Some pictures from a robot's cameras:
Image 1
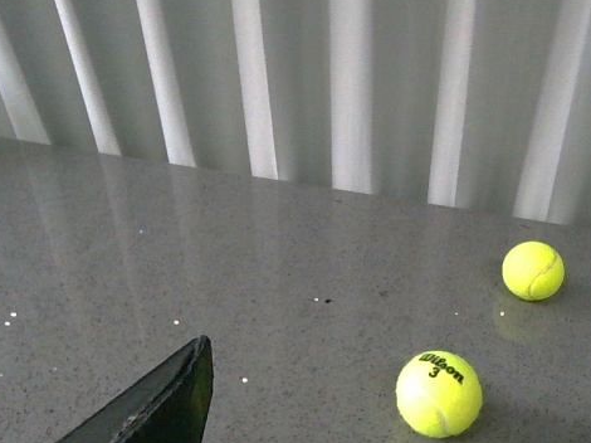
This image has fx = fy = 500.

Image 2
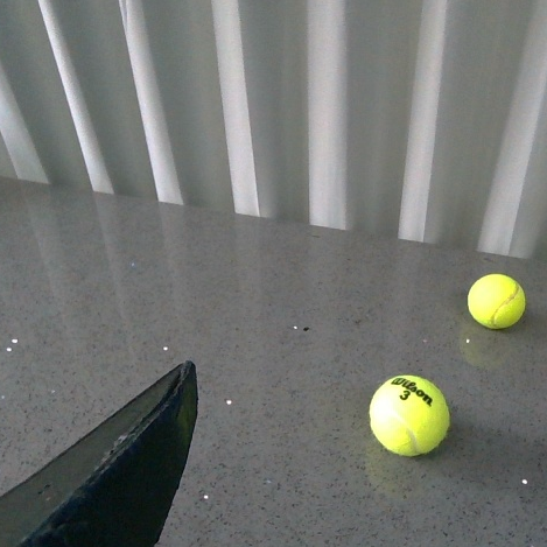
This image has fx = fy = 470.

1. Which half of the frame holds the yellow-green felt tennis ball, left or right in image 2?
right
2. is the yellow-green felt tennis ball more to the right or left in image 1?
right
